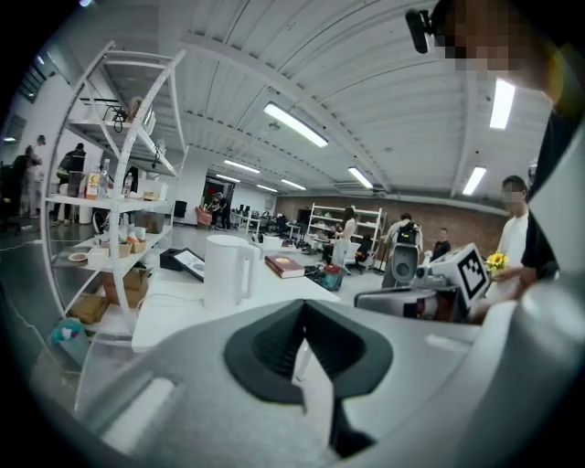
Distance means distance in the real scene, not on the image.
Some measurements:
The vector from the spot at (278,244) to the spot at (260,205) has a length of 3.50 meters.
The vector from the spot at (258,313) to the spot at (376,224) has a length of 4.55 meters.
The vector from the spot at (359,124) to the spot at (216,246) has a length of 2.66 meters.
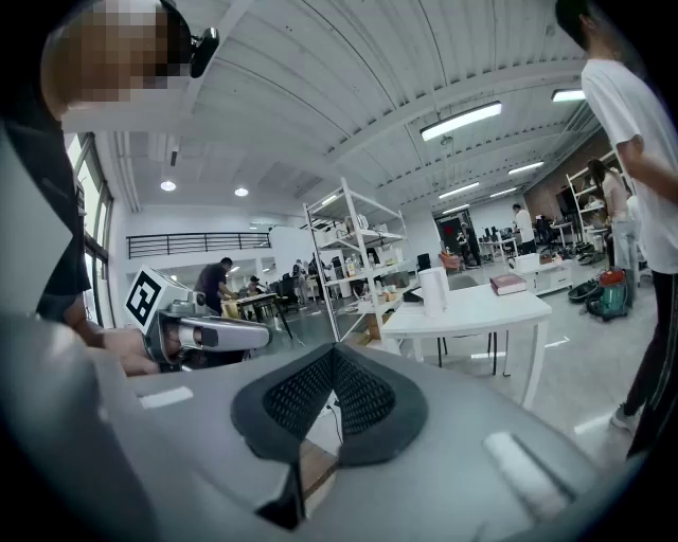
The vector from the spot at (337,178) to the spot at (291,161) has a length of 0.90 meters.
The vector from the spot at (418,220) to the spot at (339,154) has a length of 4.42 meters.
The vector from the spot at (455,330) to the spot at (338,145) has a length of 2.57 meters.
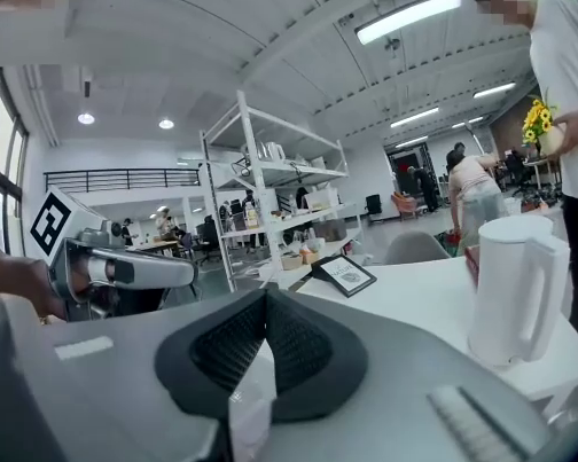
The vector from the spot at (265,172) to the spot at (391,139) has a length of 5.52 meters.
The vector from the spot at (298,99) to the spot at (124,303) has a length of 3.26 meters.
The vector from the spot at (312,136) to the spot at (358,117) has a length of 2.81 meters.
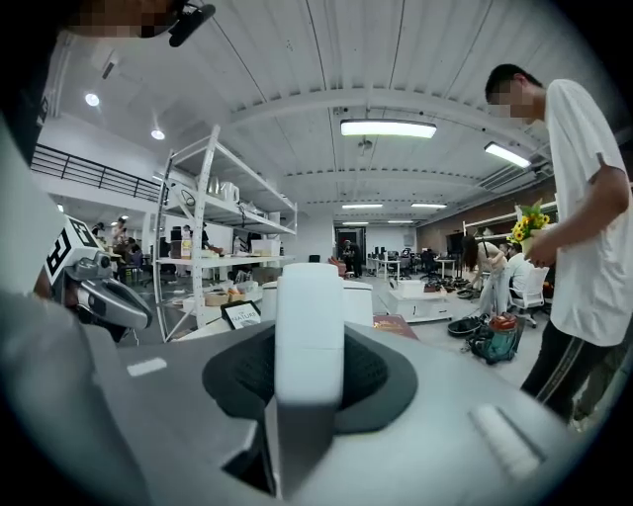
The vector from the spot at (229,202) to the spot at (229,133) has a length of 1.31 meters.
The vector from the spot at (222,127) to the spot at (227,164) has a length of 1.04 meters.
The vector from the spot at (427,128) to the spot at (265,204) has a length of 2.47 meters.
